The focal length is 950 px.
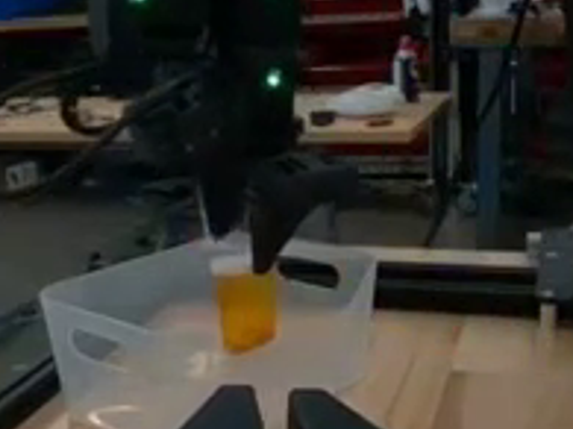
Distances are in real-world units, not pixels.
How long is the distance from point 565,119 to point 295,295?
0.764 feet

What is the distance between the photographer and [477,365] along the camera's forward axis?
0.68m

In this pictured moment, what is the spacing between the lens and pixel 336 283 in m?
0.69

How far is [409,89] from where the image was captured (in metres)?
3.06

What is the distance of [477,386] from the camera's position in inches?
25.02

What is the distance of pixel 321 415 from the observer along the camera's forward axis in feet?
0.32

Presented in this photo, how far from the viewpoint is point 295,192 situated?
57.5 cm

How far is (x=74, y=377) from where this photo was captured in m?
0.59

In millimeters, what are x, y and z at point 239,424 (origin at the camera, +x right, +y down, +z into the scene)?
(-5, 21, 93)

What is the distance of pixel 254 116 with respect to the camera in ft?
1.98

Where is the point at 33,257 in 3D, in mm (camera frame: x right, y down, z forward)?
(-1119, 189, 4118)

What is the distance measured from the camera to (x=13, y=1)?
4.33 metres

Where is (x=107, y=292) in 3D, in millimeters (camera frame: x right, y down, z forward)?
(-122, 53, 632)
